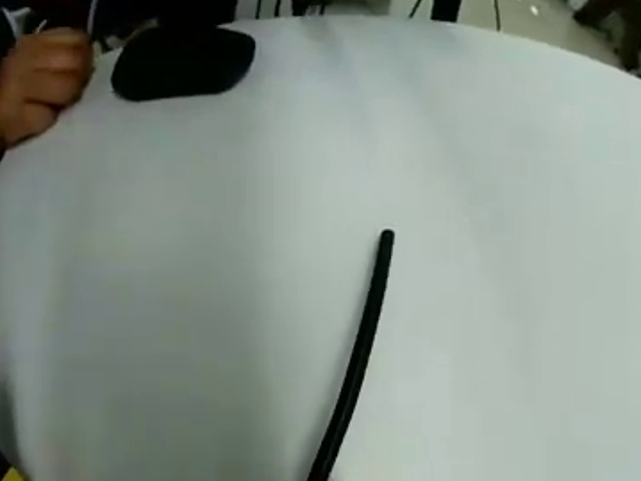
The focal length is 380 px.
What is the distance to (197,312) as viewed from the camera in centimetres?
14.9

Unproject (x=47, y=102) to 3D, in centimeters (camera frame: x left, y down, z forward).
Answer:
(18.8, -10.8, 20.5)

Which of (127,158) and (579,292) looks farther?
(127,158)

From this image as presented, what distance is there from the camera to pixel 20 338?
0.14 meters

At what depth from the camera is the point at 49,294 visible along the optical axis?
150mm

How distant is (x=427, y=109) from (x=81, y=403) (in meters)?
0.25

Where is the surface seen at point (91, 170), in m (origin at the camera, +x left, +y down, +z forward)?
(0.133, -0.047, 0.192)

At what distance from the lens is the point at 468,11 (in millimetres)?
2026

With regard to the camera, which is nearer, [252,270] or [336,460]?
[336,460]

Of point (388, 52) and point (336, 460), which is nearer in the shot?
point (336, 460)

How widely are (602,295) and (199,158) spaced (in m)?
0.23

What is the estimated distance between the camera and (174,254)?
0.535 feet

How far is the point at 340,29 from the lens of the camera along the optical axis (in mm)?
278

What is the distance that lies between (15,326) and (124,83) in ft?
0.55

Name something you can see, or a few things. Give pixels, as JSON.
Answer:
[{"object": "black cable", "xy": [359, 331]}]

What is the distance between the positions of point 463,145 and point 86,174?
221mm

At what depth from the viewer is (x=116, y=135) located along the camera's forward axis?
0.682 ft

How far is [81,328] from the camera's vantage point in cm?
14.2
